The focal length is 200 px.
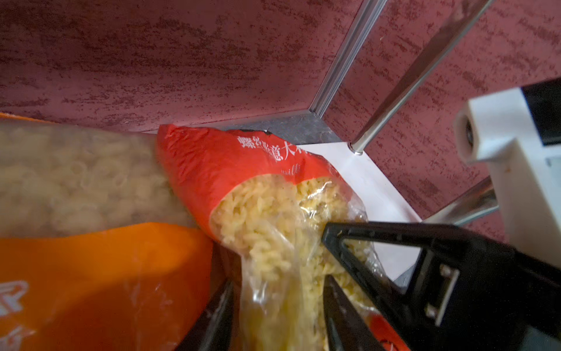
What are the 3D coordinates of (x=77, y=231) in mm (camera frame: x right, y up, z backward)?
(-100, -27, -98)

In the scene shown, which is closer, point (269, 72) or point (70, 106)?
point (70, 106)

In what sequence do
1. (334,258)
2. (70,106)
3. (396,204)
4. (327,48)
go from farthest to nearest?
(327,48), (396,204), (70,106), (334,258)

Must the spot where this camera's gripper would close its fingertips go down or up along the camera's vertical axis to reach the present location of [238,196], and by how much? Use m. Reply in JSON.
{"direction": "up", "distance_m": 0.038}

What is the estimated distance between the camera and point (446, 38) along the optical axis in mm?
236

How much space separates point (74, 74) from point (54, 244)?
22.5cm

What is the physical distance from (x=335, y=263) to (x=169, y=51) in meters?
0.304

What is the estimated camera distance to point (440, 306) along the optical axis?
9.6cm

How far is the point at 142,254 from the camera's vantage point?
3.93 inches

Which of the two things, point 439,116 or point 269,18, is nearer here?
point 269,18

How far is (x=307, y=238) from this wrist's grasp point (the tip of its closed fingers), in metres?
0.045

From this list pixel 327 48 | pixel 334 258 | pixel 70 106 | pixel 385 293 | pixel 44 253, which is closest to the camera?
pixel 44 253

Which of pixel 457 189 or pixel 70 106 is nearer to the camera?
pixel 70 106

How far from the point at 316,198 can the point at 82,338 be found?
0.134 metres

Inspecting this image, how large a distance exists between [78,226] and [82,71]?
215mm

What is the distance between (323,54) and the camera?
0.453m

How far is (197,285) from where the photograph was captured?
0.345 feet

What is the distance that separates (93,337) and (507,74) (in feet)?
1.824

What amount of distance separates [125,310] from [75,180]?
0.077 meters

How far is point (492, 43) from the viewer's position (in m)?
0.327

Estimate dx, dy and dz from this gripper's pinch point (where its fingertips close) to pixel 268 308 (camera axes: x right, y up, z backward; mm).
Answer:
(-4, -13, -7)

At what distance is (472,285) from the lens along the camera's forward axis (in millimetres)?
89

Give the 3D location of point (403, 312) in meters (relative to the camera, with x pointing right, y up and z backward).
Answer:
(0.069, -0.071, -0.109)

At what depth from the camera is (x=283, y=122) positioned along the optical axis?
0.449 m

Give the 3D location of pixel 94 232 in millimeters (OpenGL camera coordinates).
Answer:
(-91, -27, -98)

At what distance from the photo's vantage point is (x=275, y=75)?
407mm

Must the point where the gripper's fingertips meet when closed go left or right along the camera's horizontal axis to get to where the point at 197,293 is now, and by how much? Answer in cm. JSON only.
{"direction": "left", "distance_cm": 4.1}
